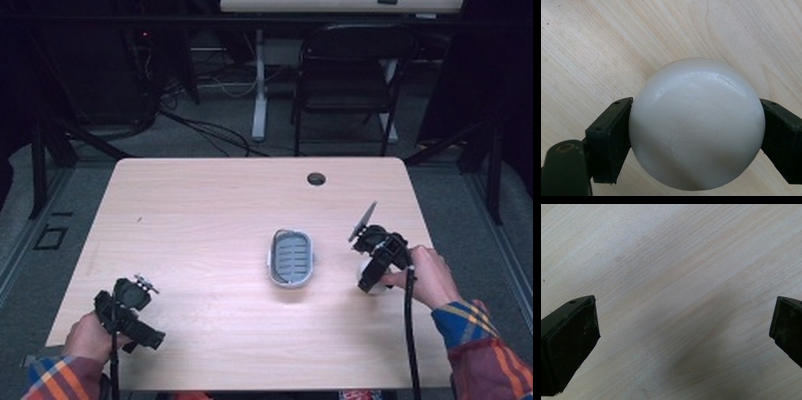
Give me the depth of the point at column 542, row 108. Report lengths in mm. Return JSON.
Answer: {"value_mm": 154}
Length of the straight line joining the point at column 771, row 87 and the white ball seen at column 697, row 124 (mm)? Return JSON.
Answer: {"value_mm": 109}
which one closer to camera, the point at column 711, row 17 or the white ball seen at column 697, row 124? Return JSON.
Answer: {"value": "white ball seen at column 697, row 124"}
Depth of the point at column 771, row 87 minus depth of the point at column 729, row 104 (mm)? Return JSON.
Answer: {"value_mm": 77}
